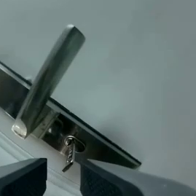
(1) Which of the point at x=78, y=75 and the point at x=127, y=135 is at the greater distance from the camera?
Solution: The point at x=127, y=135.
(2) Assess if the point at x=11, y=122 is at a larger distance from the camera than the point at x=53, y=193. True or false?
Solution: False.
(3) Tell me the distance between the point at x=11, y=122 and the point at x=53, y=193.
Solution: 19.2 cm.
